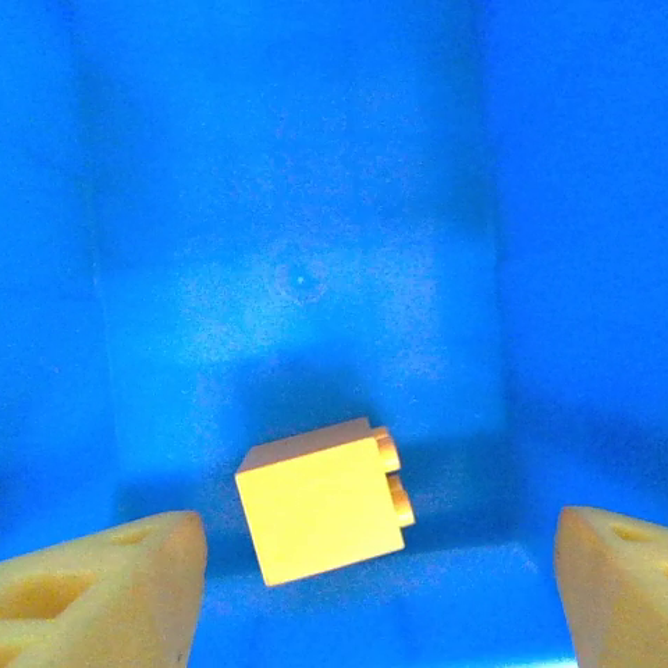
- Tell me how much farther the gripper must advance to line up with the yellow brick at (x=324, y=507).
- ~0.041 metres.
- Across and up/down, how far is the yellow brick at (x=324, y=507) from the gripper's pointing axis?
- Left: 0.014 metres / down: 0.031 metres.
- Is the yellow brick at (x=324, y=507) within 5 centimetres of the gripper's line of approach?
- Yes.
